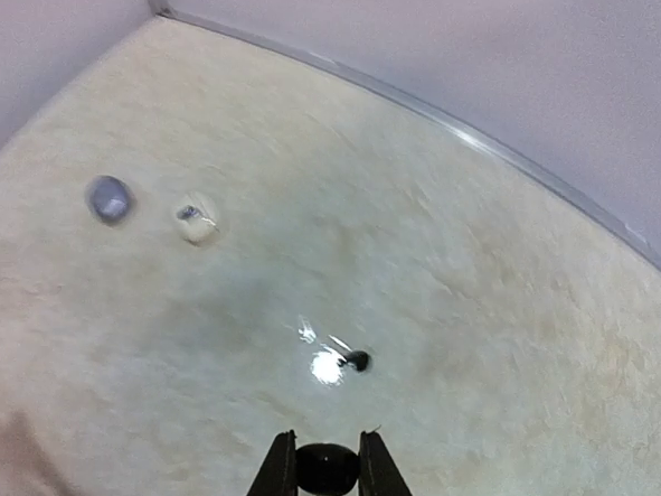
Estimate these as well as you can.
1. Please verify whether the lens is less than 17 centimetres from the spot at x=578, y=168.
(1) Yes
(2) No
2
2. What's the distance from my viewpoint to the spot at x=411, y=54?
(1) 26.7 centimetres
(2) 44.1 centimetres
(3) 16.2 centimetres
2
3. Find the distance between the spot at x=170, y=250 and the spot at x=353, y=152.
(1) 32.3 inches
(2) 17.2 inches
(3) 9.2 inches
3
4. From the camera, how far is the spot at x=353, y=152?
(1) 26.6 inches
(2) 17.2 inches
2
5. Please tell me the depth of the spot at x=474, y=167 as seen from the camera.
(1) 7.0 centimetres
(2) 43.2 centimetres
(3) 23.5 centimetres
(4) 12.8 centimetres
2
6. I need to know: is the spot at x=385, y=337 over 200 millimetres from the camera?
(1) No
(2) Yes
2
